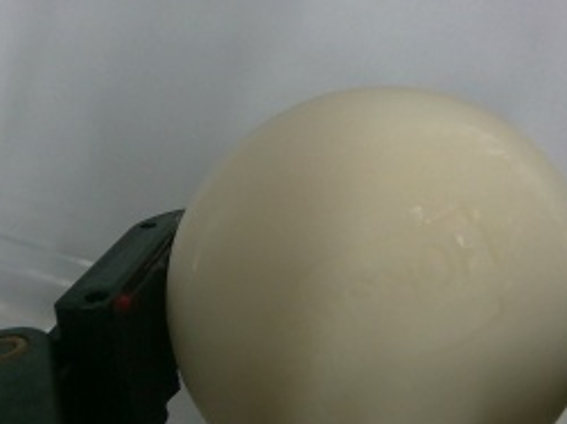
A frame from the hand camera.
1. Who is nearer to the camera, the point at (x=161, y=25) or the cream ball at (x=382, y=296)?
The cream ball at (x=382, y=296)
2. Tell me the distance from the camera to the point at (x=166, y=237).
~8.8 cm
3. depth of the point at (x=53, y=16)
~13.7 cm
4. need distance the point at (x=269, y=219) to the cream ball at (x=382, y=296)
~1.9 cm
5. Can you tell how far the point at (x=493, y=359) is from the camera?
~6.5 cm
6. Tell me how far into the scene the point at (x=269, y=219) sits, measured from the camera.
~6.8 cm
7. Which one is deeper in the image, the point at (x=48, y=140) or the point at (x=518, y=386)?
The point at (x=48, y=140)
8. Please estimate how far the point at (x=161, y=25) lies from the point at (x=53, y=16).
~2.9 cm
